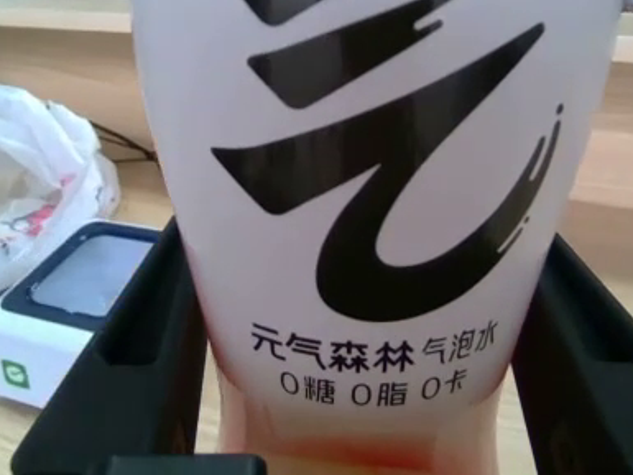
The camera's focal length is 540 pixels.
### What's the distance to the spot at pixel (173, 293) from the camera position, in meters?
0.092 m.

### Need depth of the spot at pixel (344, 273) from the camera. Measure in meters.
0.071 m.

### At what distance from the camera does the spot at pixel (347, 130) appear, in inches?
2.4 in.

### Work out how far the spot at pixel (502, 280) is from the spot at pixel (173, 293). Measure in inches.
2.1 in.

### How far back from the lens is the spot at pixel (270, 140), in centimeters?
6.3 cm.

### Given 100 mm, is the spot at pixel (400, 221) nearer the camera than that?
Yes.

